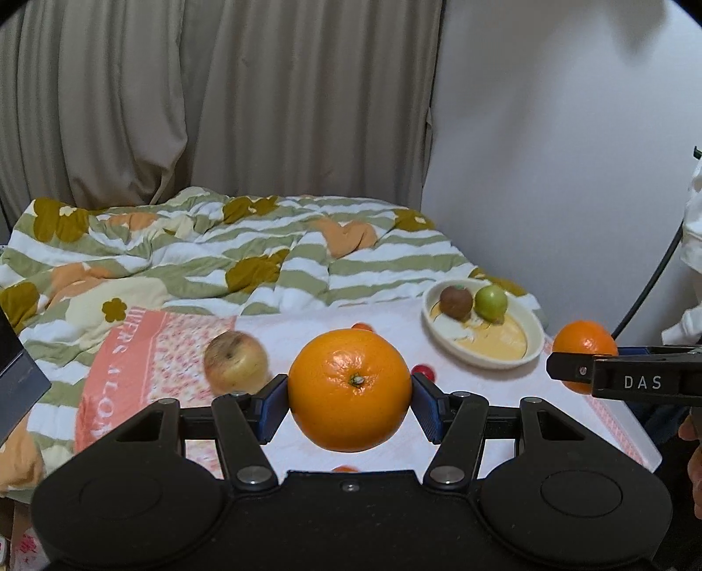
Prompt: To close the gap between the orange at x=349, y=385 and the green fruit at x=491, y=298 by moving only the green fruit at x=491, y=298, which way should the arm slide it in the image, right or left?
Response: left

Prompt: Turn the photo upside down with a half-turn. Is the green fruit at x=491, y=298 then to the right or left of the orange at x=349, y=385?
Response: left

